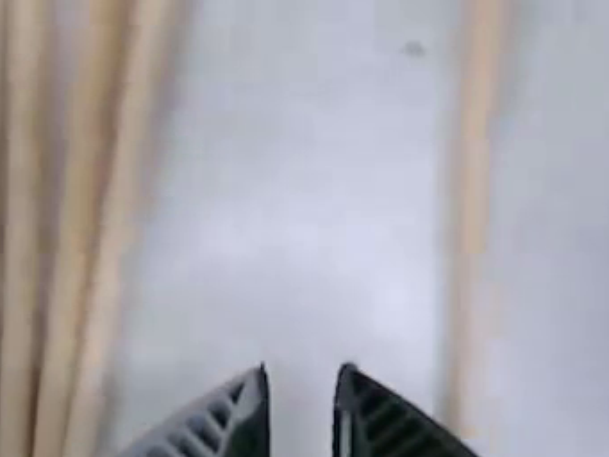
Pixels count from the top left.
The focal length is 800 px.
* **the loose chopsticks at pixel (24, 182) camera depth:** 13.6 centimetres
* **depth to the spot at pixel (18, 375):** 15.1 centimetres
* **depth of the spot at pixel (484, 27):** 12.3 centimetres
